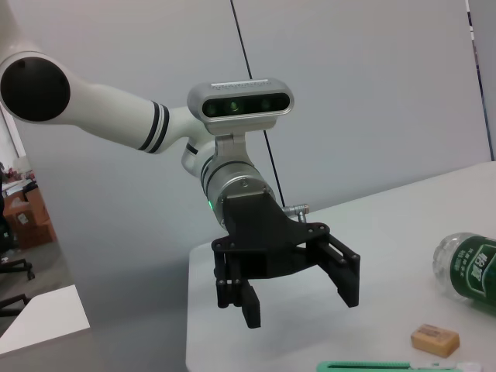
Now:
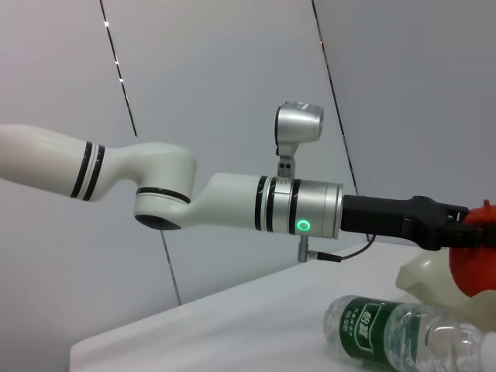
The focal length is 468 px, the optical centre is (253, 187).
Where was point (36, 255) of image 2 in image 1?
[155, 169]
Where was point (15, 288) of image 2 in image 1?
[139, 198]
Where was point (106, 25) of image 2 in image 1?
out of view
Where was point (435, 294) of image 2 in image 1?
out of view
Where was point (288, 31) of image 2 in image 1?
out of view
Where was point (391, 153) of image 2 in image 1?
out of view
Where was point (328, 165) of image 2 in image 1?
[450, 76]
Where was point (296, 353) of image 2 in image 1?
[401, 282]
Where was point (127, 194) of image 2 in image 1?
hidden
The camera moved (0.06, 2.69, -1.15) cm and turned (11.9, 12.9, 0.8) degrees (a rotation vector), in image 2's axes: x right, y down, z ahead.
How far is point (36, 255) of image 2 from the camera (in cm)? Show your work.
Same point in image 1: (155, 169)
Lens distortion: small
Without the rotation = (155, 169) rotated by (-11.9, -12.9, -0.8) degrees = (35, 272)
Parallax in y = 272 − 255 = 17 px
Pixels from centre = 272 − 187 = 85 px
Depth = (focal length × move down − pixels from centre × move ahead) ÷ parallax = (468 × 2.69 − 85 × (-1.15)) ÷ 17 = (1258.92 − (-97.75)) ÷ 17 = 1356.67 ÷ 17 = 79.8 cm
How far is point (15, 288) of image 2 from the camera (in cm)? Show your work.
Same point in image 1: (139, 198)
Lens distortion: small
Without the rotation = (139, 198) rotated by (-11.9, -12.9, -0.8) degrees = (14, 306)
Parallax in y = 306 − 288 = 18 px
Pixels from centre = 306 − 187 = 119 px
Depth = (focal length × move down − pixels from centre × move ahead) ÷ parallax = (468 × 2.69 − 119 × (-1.15)) ÷ 18 = (1258.92 − (-136.85)) ÷ 18 = 1395.77 ÷ 18 = 77.5 cm
